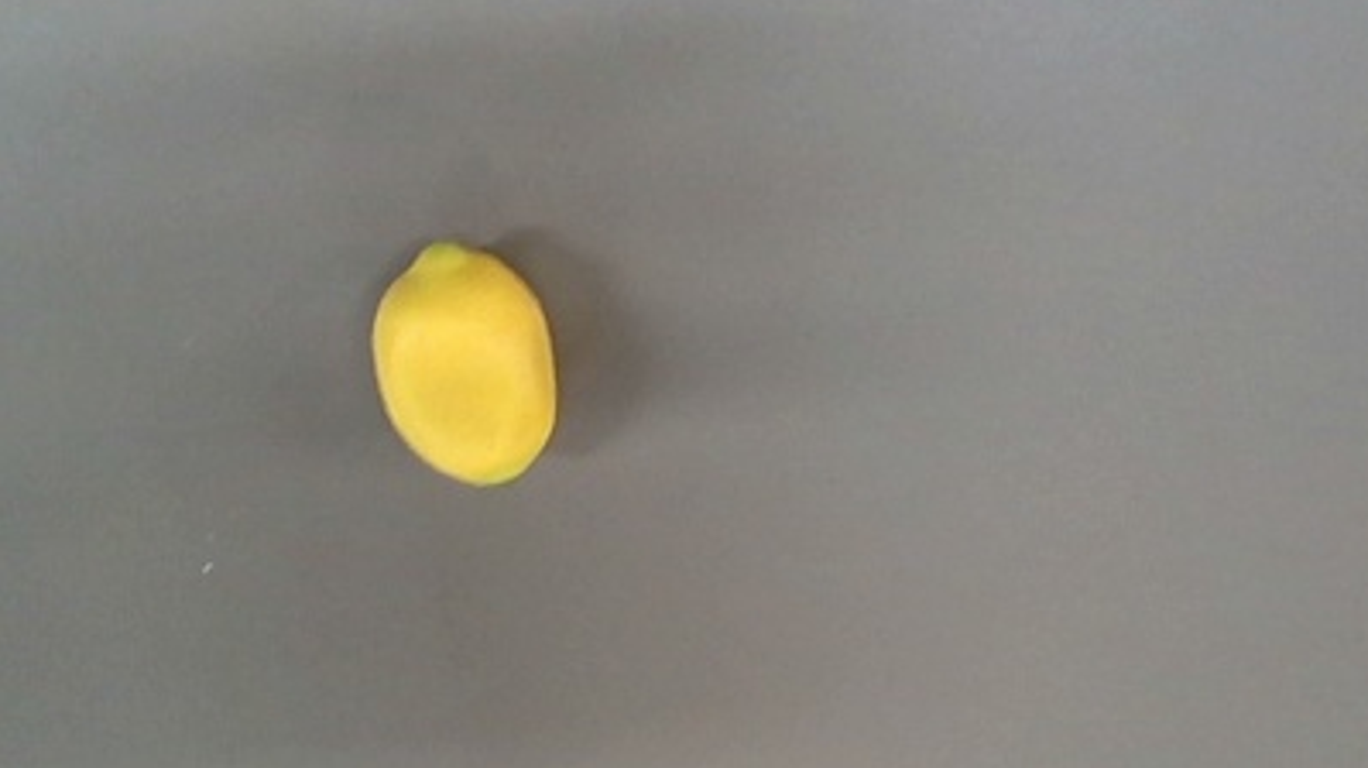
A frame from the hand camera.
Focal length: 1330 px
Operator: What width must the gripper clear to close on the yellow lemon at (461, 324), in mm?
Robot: That'd be about 60mm.
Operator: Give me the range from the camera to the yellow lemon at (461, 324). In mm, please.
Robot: About 464mm.
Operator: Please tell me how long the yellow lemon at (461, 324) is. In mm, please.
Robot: around 88mm
